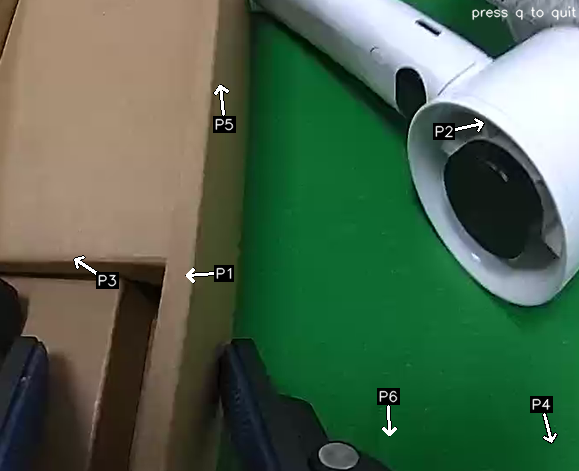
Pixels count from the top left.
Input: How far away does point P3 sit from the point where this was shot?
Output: 118 mm
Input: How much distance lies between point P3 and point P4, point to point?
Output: 134 mm
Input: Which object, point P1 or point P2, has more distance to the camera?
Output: Point P2
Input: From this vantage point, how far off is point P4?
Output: 126 mm
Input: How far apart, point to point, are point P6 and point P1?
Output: 71 mm
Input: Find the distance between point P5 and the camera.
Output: 133 mm
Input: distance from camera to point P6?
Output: 132 mm
